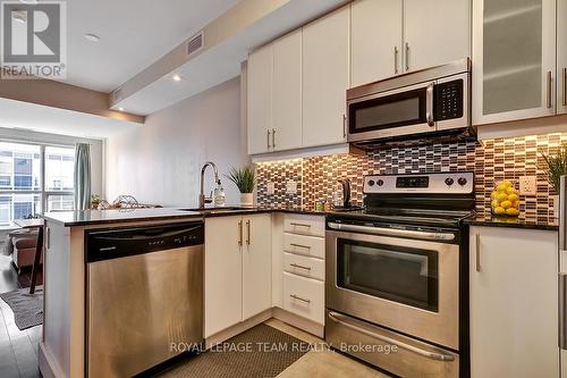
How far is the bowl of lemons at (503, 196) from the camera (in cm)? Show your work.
Edges: (504, 180), (504, 216)
Real size ≈ 19.9 cm
Apparent size = 216 - 180 = 36 px
Focal length ≈ 290 px
Distance = focal length × real size / apparent size = 290 × 19.9 / 36 = 160.3 cm
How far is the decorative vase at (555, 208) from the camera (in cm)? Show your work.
Edges: (555, 195), (555, 218)
Real size ≈ 13.1 cm
Apparent size = 218 - 195 = 23 px
Distance = focal length × real size / apparent size = 290 × 13.1 / 23 = 165.2 cm
